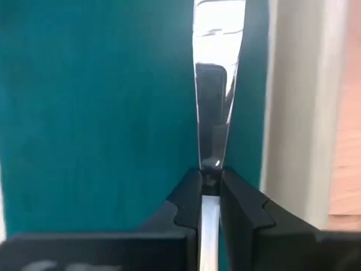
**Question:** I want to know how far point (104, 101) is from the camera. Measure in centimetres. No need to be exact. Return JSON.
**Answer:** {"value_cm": 12}

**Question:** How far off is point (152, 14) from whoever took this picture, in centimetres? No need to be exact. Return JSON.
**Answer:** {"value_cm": 11}

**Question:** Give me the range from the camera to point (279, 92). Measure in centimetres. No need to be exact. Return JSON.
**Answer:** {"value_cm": 12}

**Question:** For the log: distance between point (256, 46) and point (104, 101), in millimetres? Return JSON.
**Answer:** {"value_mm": 77}

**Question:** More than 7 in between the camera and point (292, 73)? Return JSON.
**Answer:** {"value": false}

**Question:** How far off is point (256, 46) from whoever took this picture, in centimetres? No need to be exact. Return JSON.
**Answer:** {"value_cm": 11}

